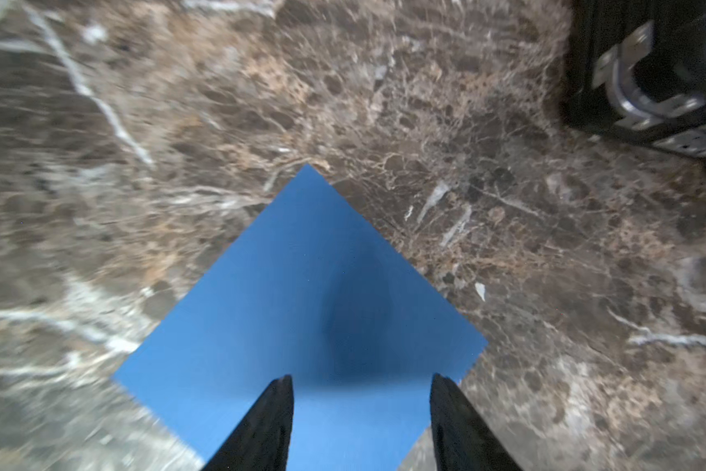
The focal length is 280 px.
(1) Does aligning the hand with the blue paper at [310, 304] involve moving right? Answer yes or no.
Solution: no
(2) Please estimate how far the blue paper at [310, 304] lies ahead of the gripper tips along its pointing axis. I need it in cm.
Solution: 3.8 centimetres
